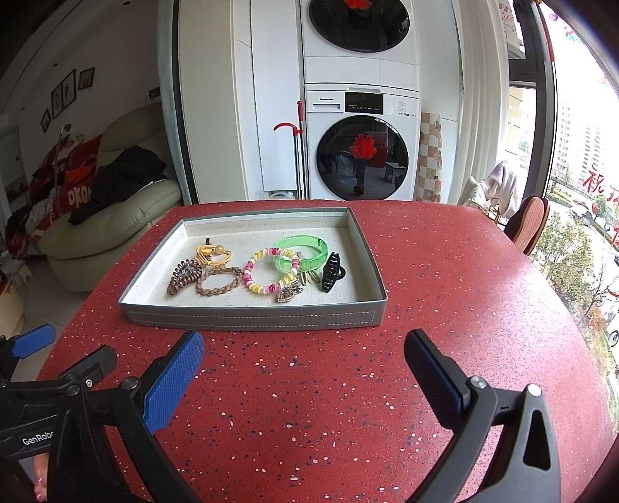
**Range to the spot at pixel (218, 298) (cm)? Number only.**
26.0

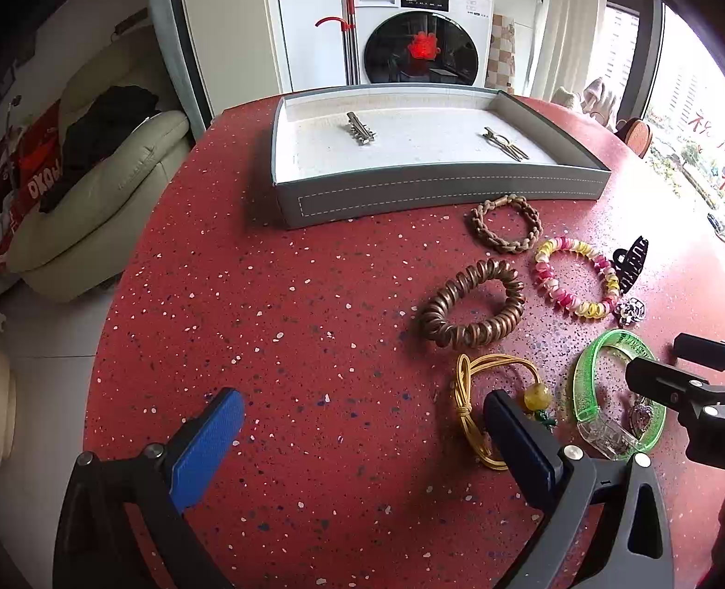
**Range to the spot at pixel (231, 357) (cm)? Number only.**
13.3

